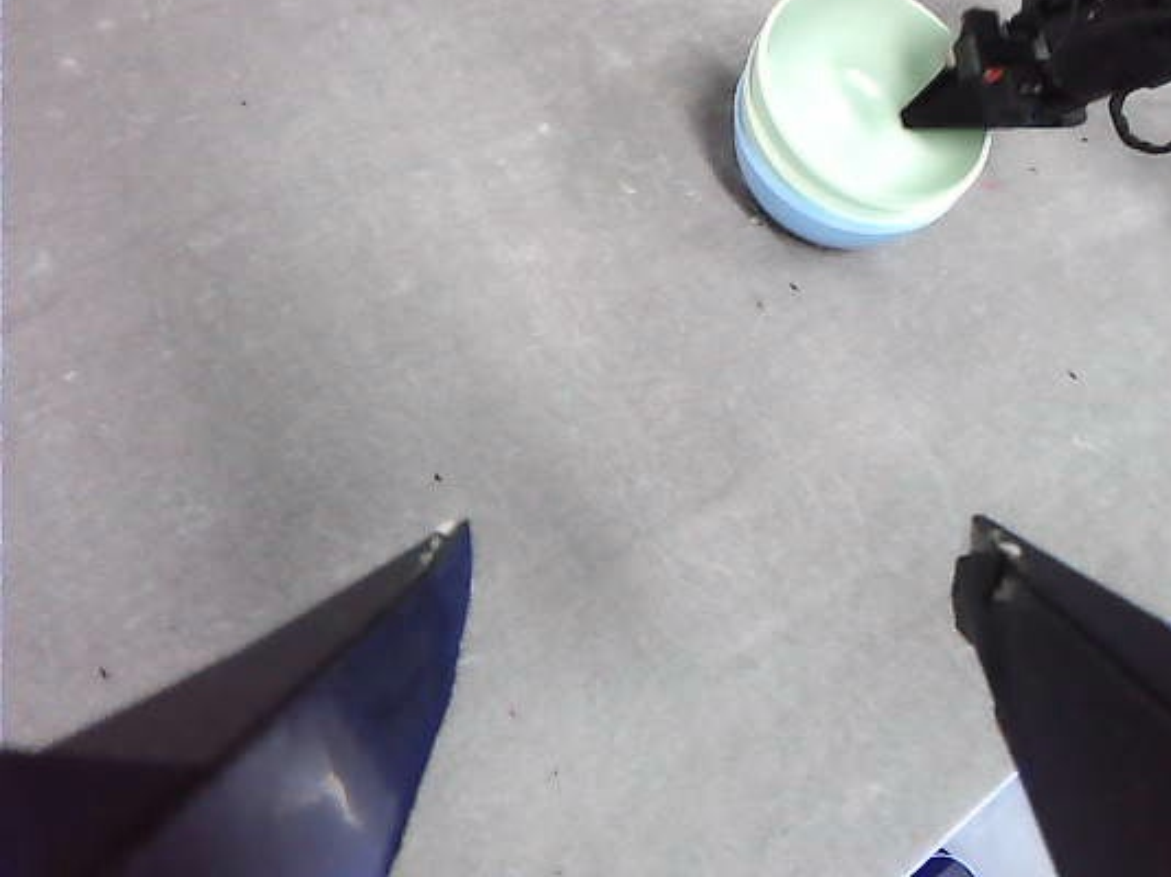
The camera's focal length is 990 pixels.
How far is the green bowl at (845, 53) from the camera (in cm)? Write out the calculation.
Actual span ~ 14.0 cm
Opposite edges: (754, 44), (984, 159)
Apparent span = sqrt((984 - 754)**2 + (159 - 44)**2) = 257 px
Depth = focal length * actual span / apparent span = 990 * 14.0 / 257 = 53.9 cm
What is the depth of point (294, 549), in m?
0.430
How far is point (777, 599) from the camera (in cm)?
46.7
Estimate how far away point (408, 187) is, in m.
0.536
